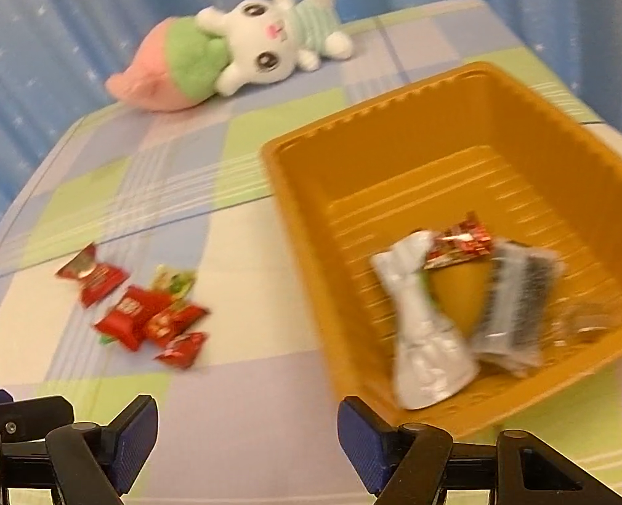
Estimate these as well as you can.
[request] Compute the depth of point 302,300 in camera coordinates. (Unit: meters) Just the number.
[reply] 0.328
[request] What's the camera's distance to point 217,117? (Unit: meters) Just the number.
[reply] 0.579
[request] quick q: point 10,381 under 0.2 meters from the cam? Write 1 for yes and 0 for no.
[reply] 0
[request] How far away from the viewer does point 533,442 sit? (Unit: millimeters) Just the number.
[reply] 82
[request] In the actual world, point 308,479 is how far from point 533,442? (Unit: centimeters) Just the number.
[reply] 18.3
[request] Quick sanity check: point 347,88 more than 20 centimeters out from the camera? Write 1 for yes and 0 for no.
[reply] 1
